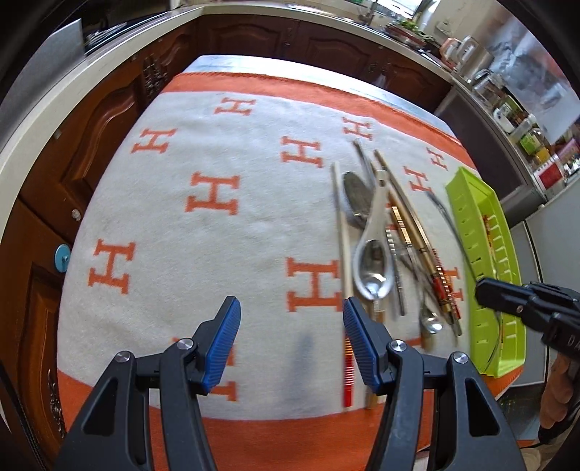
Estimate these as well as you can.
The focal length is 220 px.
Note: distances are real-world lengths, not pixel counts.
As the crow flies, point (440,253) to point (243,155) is twenty-five centimetres.
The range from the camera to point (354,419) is fourteen centimetres.
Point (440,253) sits twenty-three centimetres from the camera.
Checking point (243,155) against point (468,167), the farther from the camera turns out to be point (468,167).
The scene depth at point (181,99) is twenty-four centimetres.
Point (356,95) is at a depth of thirty-four centimetres.
